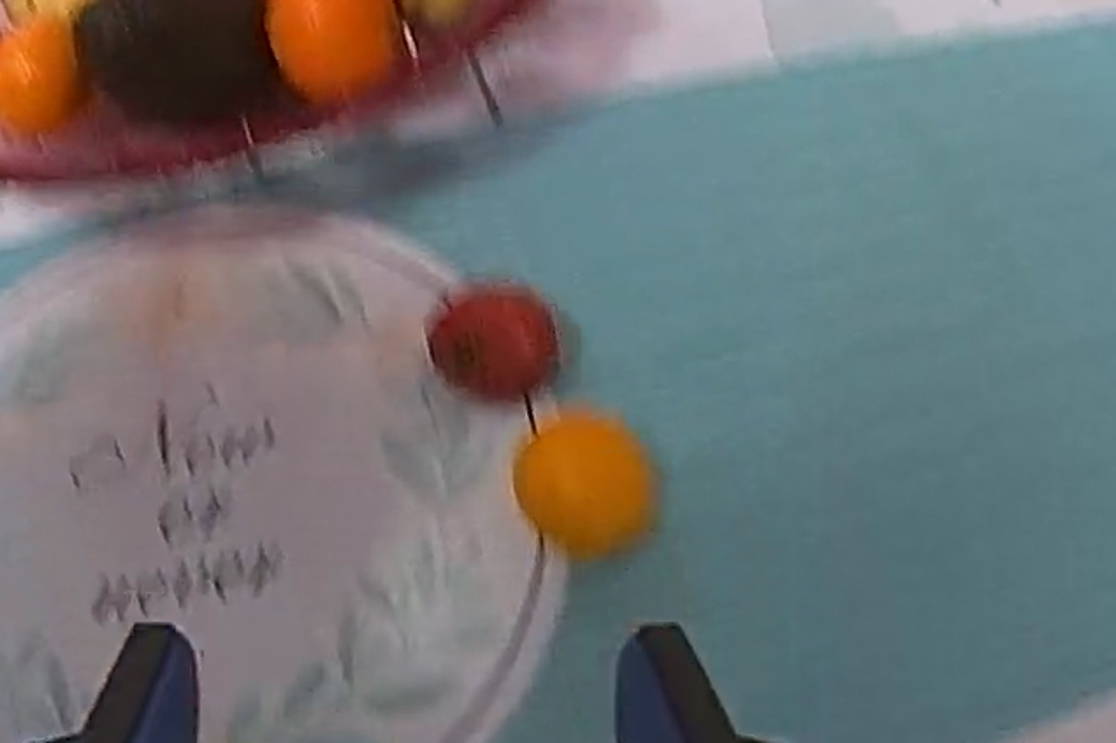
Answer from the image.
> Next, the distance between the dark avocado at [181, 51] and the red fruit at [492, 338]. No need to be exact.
13 cm.
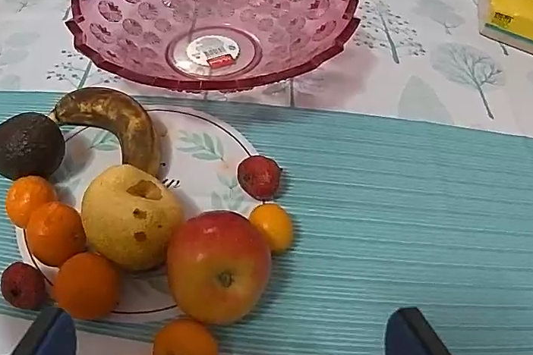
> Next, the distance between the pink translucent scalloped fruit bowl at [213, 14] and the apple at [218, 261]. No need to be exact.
33 cm.
